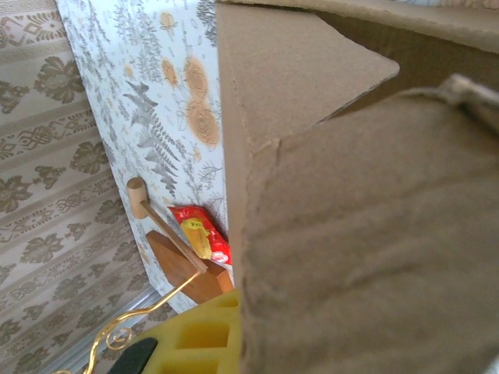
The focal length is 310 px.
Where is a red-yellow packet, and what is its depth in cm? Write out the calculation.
Location: (208, 245)
Edge pixels: (185, 207), (220, 262)
Size in pixels = sqrt((220 - 185)**2 + (262 - 207)**2) = 65 px
Actual size ~ 8.2 cm
Depth = focal length * actual size / size in pixels = 310 * 8.2 / 65 = 39.1 cm
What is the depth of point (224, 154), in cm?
26.2
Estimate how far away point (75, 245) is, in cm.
60.4
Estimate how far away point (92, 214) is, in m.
0.598
